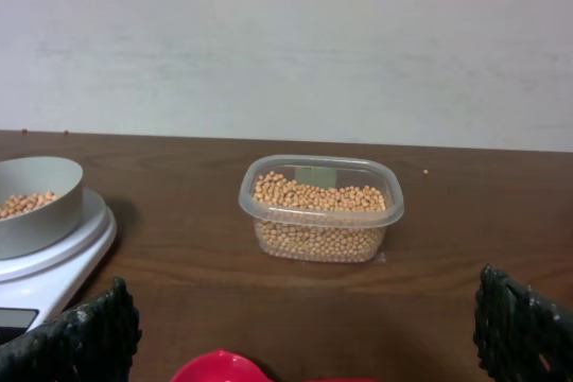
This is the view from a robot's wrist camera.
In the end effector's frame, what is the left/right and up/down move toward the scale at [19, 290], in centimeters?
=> 23 left, then 12 down
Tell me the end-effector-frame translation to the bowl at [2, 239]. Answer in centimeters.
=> 23 left, then 8 down, then 16 forward
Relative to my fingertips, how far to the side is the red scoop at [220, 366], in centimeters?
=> 5 left
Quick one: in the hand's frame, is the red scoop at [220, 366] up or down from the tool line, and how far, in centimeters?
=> 13 down
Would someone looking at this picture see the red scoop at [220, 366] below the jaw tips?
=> Yes
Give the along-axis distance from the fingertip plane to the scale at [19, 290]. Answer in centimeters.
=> 15
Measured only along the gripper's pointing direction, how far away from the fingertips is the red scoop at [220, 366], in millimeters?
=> 84
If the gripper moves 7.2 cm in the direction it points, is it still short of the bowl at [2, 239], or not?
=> Yes
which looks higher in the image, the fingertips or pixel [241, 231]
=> Pixel [241, 231]
